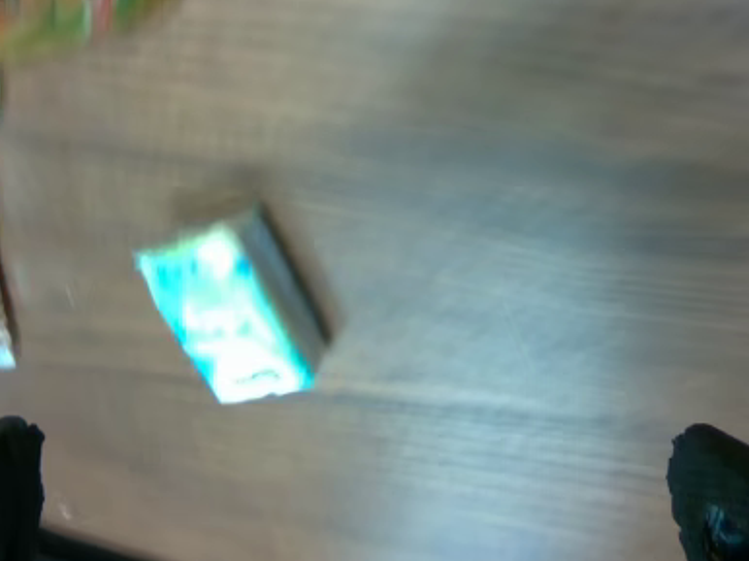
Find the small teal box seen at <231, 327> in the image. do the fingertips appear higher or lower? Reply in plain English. The fingertips are lower in the image.
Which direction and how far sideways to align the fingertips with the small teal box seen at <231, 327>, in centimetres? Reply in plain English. I need to move sideways to line up with the small teal box seen at <231, 327>, and the move is 5.5 cm left.
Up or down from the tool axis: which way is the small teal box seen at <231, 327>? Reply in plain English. To aim directly at the small teal box seen at <231, 327>, the end effector must shift, in its own frame, down.
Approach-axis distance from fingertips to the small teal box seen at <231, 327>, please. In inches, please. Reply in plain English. The forward offset of the small teal box seen at <231, 327> from the gripper's fingertips along the tool axis is 5.3 in.
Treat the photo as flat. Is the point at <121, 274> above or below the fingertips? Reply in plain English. In the photo, the point at <121, 274> is above the fingertips.
